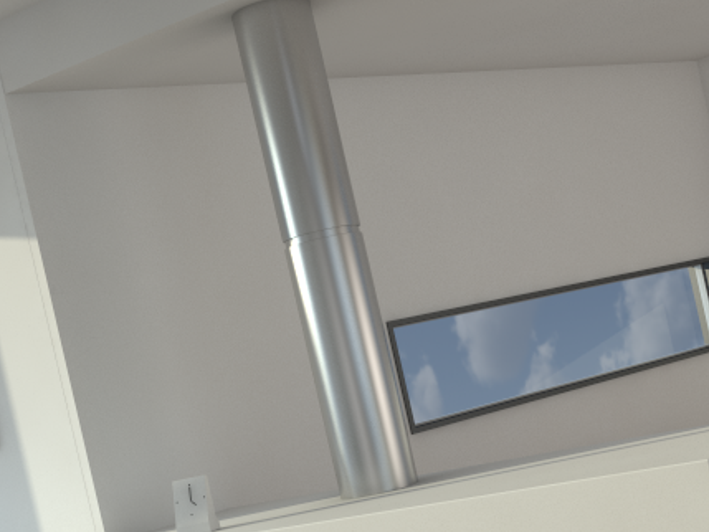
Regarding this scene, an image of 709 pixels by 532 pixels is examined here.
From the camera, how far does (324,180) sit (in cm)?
396

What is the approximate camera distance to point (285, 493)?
4730 mm

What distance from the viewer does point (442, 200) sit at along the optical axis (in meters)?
5.46

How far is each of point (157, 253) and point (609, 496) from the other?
6.49 ft

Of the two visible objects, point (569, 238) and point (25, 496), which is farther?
point (569, 238)

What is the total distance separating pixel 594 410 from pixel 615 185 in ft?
3.22

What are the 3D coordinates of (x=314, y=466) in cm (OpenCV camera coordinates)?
(-13, 67, 483)

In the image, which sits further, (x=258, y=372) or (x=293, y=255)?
(x=258, y=372)

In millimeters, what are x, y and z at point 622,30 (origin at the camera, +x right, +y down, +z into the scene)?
(1003, -877, 5558)

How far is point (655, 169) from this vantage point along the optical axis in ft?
20.8

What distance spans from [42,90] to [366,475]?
1.54 m

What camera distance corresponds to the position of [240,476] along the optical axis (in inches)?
182

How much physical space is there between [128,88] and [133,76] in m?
0.15

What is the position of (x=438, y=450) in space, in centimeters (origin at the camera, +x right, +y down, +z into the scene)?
(30, 66, 520)

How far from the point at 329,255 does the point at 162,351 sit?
855 mm

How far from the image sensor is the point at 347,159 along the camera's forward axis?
17.1ft

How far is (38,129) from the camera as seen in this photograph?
174 inches

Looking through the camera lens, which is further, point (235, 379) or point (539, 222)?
point (539, 222)

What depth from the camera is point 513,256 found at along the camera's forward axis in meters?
5.65

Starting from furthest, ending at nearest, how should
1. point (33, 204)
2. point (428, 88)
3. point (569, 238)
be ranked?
point (569, 238)
point (428, 88)
point (33, 204)

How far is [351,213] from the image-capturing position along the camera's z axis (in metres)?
3.99

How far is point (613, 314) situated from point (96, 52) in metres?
2.77

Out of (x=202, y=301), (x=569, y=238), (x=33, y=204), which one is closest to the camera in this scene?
(x=33, y=204)
